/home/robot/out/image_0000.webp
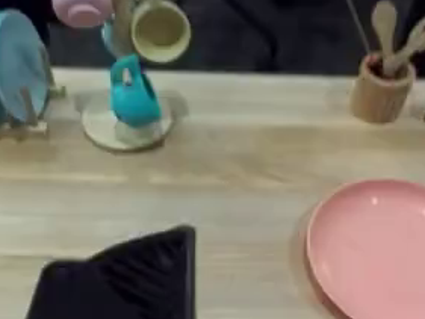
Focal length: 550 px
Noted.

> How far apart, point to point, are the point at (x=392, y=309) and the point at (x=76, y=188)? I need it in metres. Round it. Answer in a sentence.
The distance of the point at (x=392, y=309) from the point at (x=76, y=188) is about 0.33 m.
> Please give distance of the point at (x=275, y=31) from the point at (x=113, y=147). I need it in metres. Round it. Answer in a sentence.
The real-world distance between the point at (x=275, y=31) and the point at (x=113, y=147) is approximately 1.76 m.
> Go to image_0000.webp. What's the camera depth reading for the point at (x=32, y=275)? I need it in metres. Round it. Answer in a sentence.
The camera sees the point at (x=32, y=275) at a depth of 0.49 m.
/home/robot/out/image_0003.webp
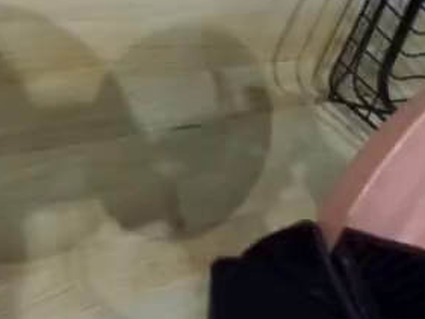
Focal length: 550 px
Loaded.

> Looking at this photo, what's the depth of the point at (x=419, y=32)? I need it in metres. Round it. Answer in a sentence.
The range from the camera to the point at (x=419, y=32) is 0.62 m.
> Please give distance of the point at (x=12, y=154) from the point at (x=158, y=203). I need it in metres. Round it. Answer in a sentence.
The distance of the point at (x=12, y=154) from the point at (x=158, y=203) is about 0.13 m.
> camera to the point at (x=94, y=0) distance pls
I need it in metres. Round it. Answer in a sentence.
Measured from the camera, the point at (x=94, y=0) is 0.42 m away.
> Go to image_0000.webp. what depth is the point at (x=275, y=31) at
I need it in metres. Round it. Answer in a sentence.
The distance between the camera and the point at (x=275, y=31) comes out to 2.24 m.
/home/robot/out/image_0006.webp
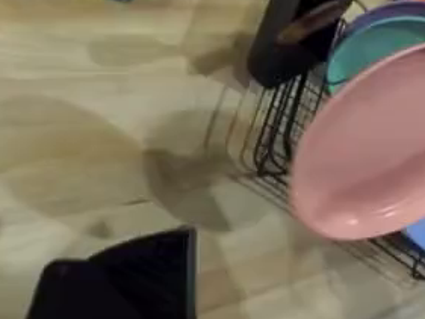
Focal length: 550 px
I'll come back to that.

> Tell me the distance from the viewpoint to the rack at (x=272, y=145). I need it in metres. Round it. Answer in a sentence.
The range from the camera to the rack at (x=272, y=145) is 0.70 m.
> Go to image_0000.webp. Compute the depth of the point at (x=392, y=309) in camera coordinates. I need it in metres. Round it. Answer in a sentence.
The camera is separated from the point at (x=392, y=309) by 0.49 m.
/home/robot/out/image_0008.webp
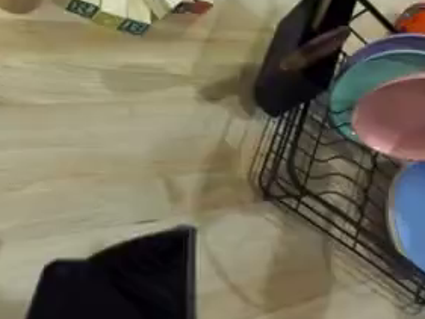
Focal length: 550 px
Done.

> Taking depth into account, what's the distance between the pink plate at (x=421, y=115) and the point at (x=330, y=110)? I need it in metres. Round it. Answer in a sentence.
From the pink plate at (x=421, y=115) to the point at (x=330, y=110) it is 0.12 m.
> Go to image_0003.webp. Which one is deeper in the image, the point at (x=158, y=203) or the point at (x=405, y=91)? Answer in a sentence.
Looking at the point at (x=405, y=91) and the point at (x=158, y=203), the one further back is the point at (x=405, y=91).
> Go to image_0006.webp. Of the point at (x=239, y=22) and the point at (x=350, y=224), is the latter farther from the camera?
nope
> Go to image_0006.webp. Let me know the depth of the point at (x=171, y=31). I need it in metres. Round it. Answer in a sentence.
In camera coordinates, the point at (x=171, y=31) has a depth of 0.65 m.
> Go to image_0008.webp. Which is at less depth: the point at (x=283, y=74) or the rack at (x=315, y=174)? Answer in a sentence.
For the point at (x=283, y=74) versus the rack at (x=315, y=174), closer to the camera is the point at (x=283, y=74).
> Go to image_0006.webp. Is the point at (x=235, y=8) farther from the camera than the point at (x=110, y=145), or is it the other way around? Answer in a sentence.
Comparing how far the point at (x=235, y=8) and the point at (x=110, y=145) are from the camera, the farther is the point at (x=235, y=8).
